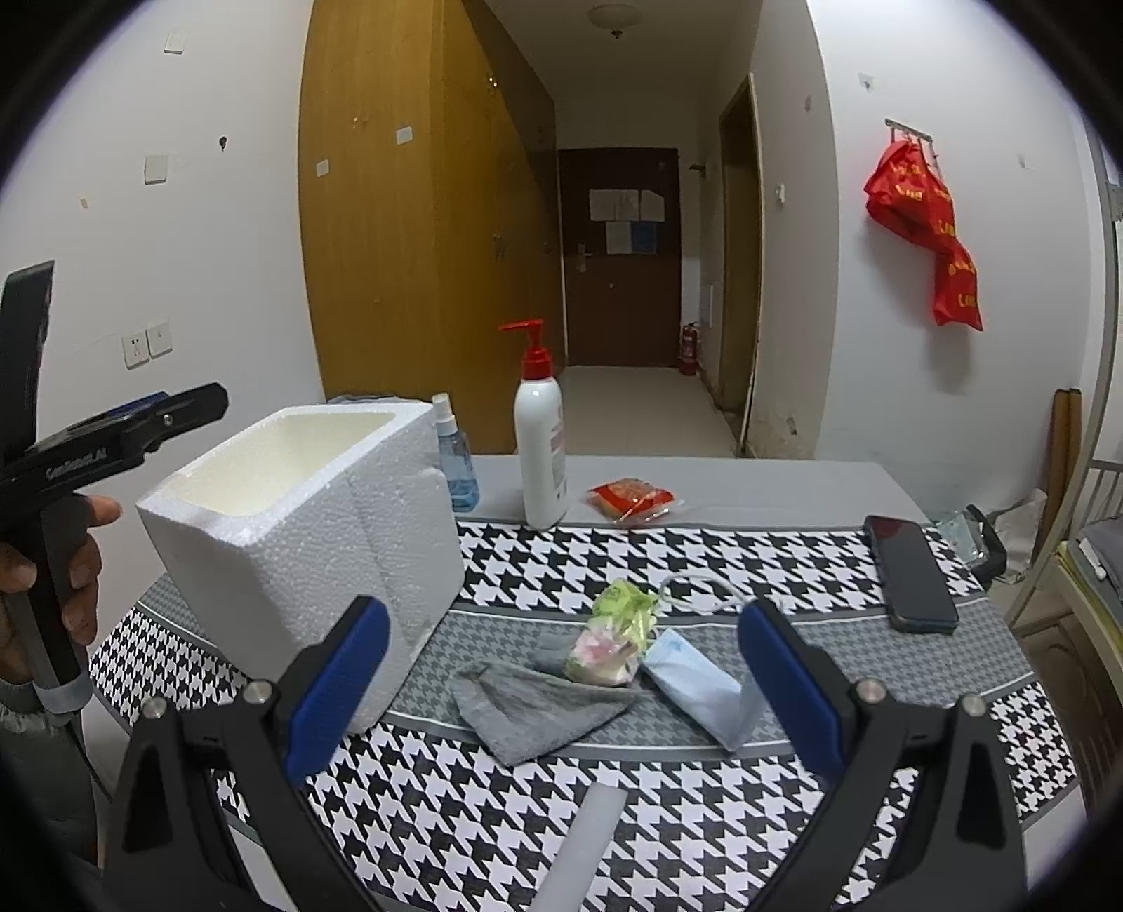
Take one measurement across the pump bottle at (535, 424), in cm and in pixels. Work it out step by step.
True size ≈ 4.7 cm
Edge pixels: (514, 427), (564, 421)
Size in the image = √((564 − 514)² + (427 − 421)²) = 50 px
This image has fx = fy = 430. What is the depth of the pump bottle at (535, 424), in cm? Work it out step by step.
Distance = focal length × true size / size in the image = 430 × 4.7 / 50 = 40.4 cm
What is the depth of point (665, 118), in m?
2.681
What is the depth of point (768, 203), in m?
1.456
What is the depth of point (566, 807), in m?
0.188
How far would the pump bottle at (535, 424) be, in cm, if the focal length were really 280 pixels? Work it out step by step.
Distance = focal length × true size / size in the image = 280 × 4.7 / 50 = 26.3 cm
